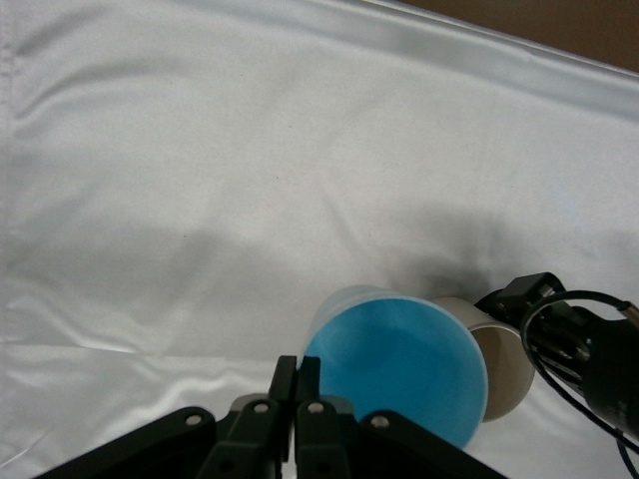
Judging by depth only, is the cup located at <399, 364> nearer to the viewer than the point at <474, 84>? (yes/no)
yes
